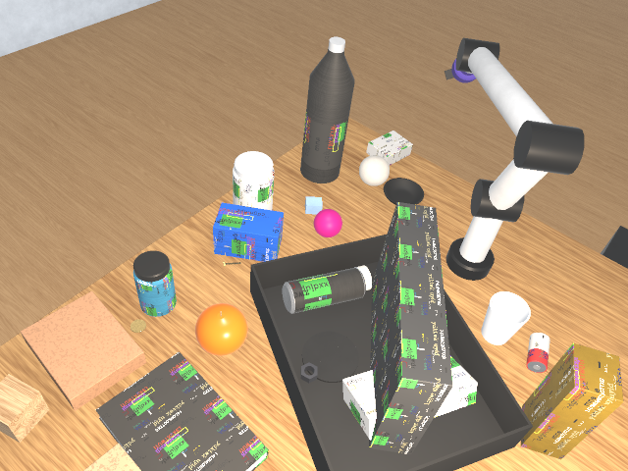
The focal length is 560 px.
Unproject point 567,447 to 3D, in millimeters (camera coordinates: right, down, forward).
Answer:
(371, 311, 818)

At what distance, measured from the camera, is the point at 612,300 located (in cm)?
107.2

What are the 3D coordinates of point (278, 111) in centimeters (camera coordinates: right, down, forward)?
(-17.5, -60.7, 273.2)

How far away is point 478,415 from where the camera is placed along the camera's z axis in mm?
880

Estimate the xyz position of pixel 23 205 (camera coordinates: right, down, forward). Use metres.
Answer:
(-1.121, -0.115, 2.153)

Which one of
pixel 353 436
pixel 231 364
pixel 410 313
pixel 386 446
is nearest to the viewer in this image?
pixel 410 313

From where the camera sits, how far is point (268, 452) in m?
0.794

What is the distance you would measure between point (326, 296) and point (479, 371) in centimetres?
27.2

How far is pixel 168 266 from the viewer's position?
0.887 metres

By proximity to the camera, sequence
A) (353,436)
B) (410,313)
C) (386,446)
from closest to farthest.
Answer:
(410,313)
(386,446)
(353,436)

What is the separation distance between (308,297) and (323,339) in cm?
8.9

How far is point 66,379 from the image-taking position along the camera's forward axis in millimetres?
822

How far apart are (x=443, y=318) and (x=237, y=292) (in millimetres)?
416

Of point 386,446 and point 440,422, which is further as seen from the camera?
point 440,422

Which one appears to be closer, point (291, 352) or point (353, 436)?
point (353, 436)

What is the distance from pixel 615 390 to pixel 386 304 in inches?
12.41

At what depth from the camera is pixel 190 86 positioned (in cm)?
280.3

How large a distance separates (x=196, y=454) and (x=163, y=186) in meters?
1.668

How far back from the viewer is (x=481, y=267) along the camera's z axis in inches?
41.36

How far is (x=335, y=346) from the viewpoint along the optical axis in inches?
36.82

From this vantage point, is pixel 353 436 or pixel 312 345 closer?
pixel 353 436

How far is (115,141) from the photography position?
2461 mm

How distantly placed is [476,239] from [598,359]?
32.4 cm
